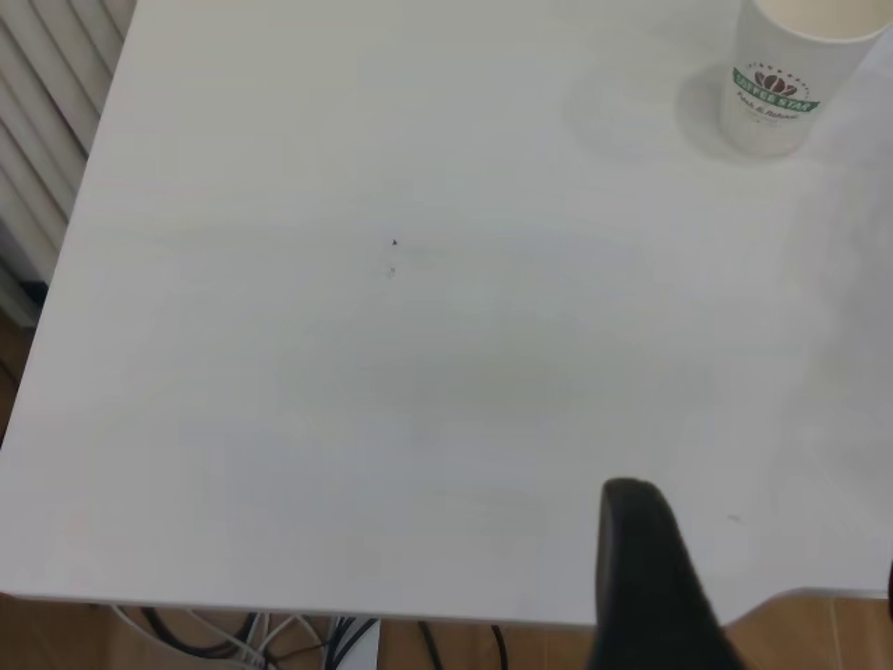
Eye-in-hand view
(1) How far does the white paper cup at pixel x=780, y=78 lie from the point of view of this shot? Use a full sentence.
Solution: Seen from the camera, the white paper cup at pixel x=780, y=78 lies at a depth of 51.6 centimetres.
